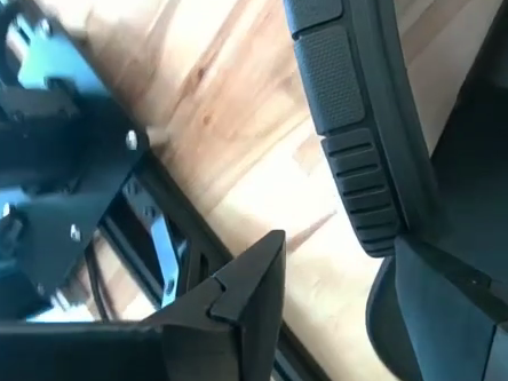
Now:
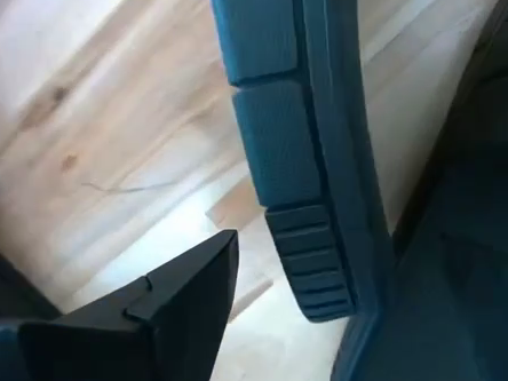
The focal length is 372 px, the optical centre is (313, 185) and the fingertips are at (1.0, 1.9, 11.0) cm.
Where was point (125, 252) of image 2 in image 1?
[239, 182]
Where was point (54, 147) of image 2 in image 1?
[198, 109]
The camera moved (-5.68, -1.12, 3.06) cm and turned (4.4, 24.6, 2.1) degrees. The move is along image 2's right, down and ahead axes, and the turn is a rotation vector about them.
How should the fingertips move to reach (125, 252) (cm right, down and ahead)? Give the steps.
In image 1: (239, 182)
Lens distortion: small
Corrected for the turn = (239, 182) rotated by (-4.4, -24.6, -2.1) degrees = (44, 220)
Parallax in x = 44 − 125 = -81 px
Pixels from centre = 44 − 313 = -269 px
Depth = (focal length × move right − pixels from centre × move ahead) / parallax = (372 × (-5.68) − (-269) × 3.06) / (-81) = (-2112.96 − (-823.14)) / (-81) = -1289.82 / (-81) = 15.9 cm
Right of the camera = (x − centre x) × depth / focal length = (125 − 313) × 15.9 / 372 = -8.0 cm
Down from the camera = (y − centre y) × depth / focal length = (252 − 185) × 15.9 / 372 = 2.9 cm
From the fingertips = (right, down, depth) − fingertips = (-8.0, 2.9, 15.9) − (1.0, 1.9, 11.0) = (-9.0, 1.0, 4.9) cm
Between the fingers? no
